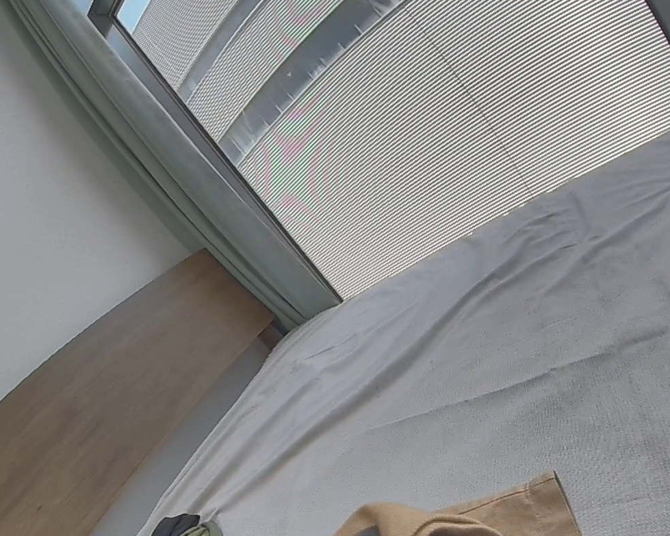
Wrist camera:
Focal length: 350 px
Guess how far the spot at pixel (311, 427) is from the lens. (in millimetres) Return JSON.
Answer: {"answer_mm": 543}
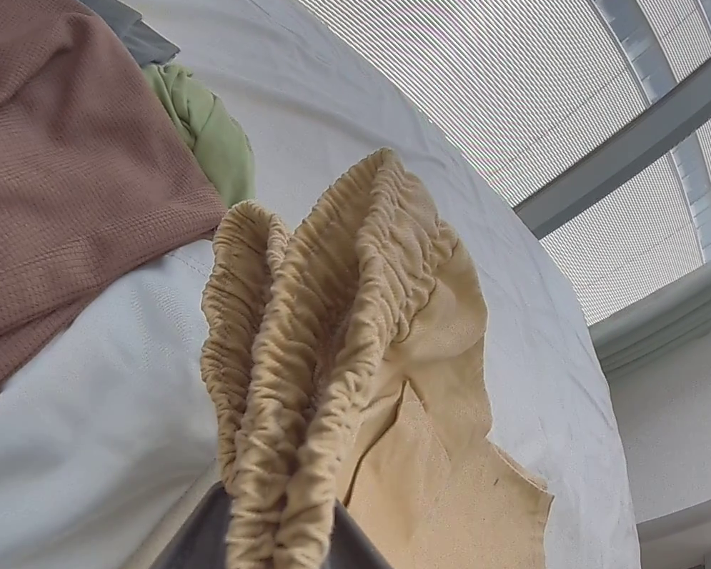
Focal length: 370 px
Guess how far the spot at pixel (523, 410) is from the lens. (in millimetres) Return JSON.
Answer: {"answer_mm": 482}
